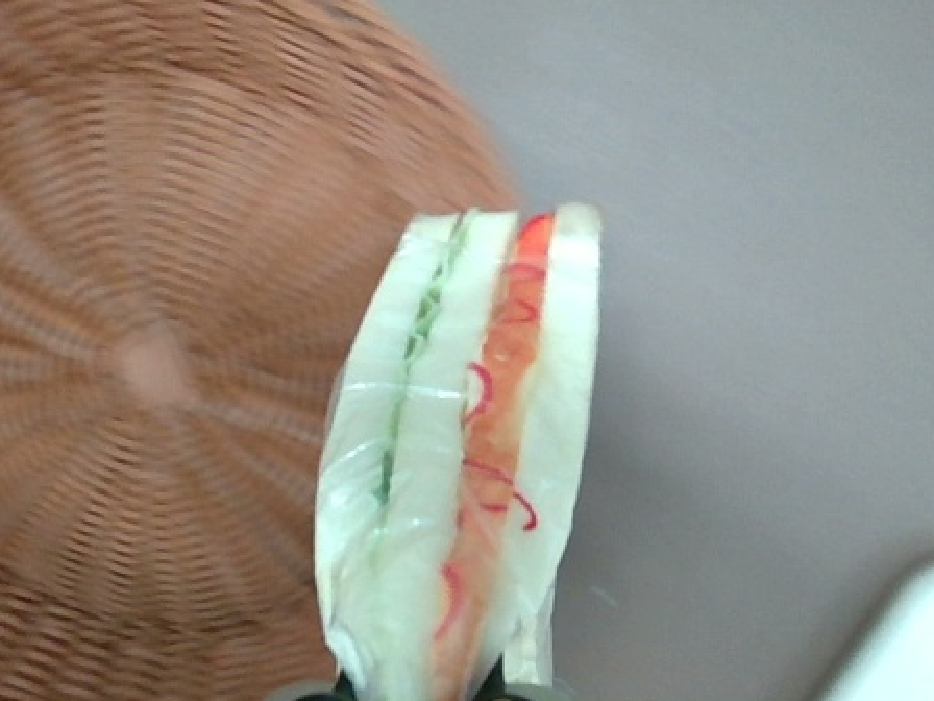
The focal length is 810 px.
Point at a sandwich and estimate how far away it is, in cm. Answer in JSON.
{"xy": [457, 482], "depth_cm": 14.3}
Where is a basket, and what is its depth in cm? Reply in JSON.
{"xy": [94, 378], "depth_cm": 31.2}
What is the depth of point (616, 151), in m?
0.301
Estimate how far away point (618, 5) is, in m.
0.292
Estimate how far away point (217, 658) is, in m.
0.314
